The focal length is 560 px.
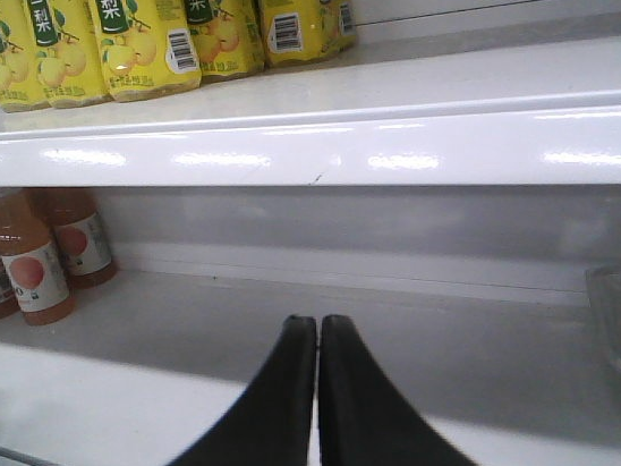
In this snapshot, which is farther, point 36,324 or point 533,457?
point 36,324

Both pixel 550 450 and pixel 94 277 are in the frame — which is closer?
pixel 550 450

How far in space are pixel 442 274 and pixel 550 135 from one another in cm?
44.9

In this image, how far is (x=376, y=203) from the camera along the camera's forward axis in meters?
0.661

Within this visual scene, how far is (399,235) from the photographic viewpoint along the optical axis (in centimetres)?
66.5

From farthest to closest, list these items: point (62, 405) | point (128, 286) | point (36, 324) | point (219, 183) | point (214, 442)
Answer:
point (128, 286), point (36, 324), point (62, 405), point (219, 183), point (214, 442)

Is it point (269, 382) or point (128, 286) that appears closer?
point (269, 382)

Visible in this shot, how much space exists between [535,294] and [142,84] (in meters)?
0.462

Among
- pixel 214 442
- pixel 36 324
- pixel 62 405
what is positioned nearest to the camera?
pixel 214 442

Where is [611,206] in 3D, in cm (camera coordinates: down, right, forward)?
(-2.6, 29.7, 55.2)

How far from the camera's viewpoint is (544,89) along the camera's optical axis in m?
0.235

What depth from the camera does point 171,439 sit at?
52.8 centimetres

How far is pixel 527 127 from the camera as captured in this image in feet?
0.749

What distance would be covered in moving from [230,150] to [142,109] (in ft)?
0.387

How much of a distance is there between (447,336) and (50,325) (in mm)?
512

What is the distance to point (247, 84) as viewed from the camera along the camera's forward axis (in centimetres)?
41.4

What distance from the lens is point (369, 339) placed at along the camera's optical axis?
2.046ft

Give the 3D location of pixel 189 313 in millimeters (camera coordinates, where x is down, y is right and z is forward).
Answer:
(105, -157, 735)

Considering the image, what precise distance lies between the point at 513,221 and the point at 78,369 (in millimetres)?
515

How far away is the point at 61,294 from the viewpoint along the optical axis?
0.762m

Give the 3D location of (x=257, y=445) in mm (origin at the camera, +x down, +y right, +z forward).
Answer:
(27, -7, 72)

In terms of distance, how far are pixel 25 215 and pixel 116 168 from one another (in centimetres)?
50.2

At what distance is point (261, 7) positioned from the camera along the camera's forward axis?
1.586 feet
